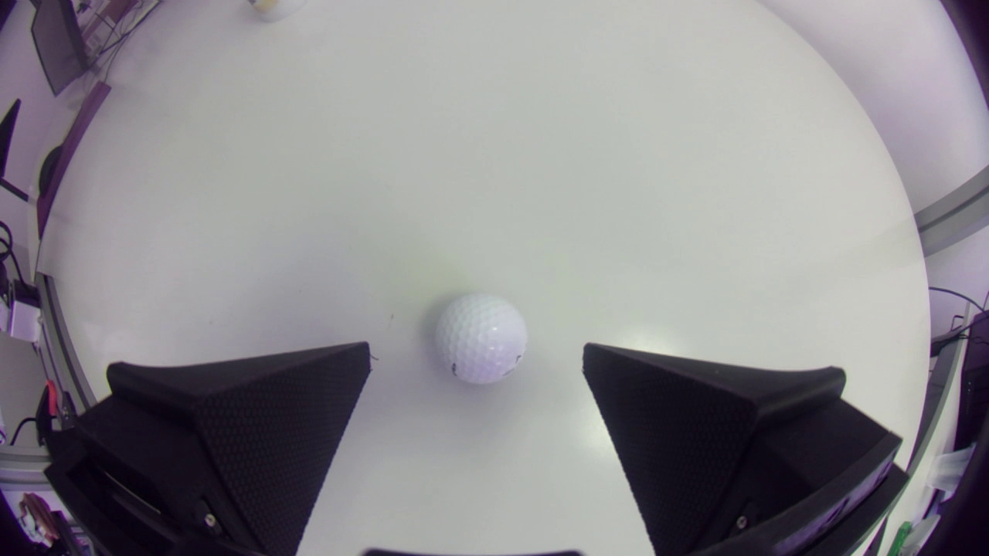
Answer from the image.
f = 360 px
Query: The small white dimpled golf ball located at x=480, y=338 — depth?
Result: Approximately 15.0 centimeters.
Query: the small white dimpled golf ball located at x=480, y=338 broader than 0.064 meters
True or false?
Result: false
